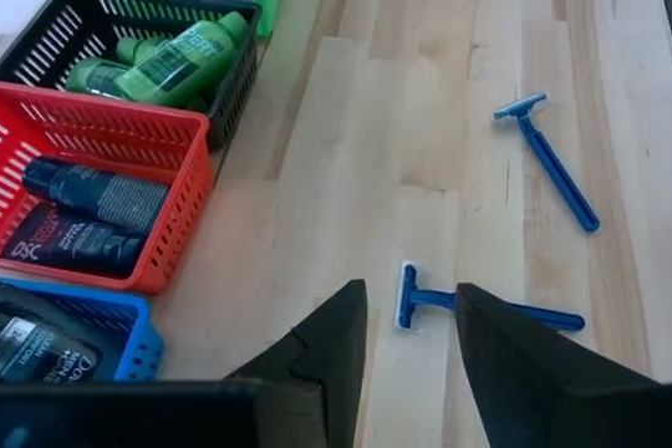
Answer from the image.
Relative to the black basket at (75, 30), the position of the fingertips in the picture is lower.
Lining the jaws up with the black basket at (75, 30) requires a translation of 9.5 in to the left and 3.7 in up.
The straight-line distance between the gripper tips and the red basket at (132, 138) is 9.7 in.
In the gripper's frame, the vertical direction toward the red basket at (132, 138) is up.
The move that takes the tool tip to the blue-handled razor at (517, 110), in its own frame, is 3.9 in to the right, 1.4 in up and 9.0 in forward.
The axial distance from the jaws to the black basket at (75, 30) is 9.5 in.
